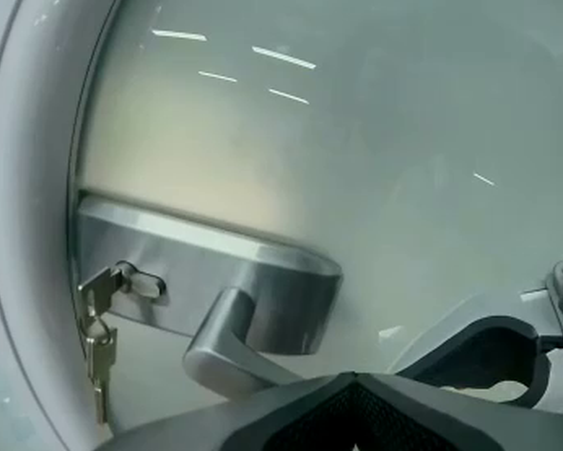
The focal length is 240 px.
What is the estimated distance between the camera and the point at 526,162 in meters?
0.128

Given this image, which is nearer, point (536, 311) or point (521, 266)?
point (536, 311)

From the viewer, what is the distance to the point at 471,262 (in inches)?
5.98

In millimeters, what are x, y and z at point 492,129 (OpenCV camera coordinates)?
(143, -75, 129)

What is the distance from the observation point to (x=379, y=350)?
0.578 ft

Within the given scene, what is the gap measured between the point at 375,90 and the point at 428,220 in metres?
0.094

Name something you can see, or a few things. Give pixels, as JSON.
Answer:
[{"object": "handle", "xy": [241, 328]}, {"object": "key", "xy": [100, 331]}]

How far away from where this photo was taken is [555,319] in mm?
63

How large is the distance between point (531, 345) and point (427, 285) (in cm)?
9.4

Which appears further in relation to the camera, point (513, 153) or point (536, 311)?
point (513, 153)

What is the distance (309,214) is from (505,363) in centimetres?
14.7

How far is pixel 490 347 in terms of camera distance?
85mm

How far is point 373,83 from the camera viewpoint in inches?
5.37

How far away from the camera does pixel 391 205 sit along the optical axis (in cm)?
15.2

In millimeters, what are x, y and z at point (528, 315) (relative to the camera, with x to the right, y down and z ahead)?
(114, 41, 73)

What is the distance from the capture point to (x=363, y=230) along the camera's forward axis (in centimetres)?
15.7

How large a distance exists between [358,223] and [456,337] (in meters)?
0.092
